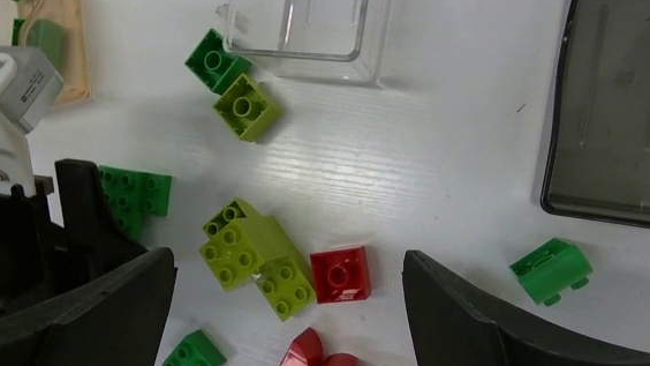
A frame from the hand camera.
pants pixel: not visible
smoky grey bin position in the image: (x=617, y=102)
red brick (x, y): (x=340, y=271)
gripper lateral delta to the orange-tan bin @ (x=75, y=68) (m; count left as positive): 0.184
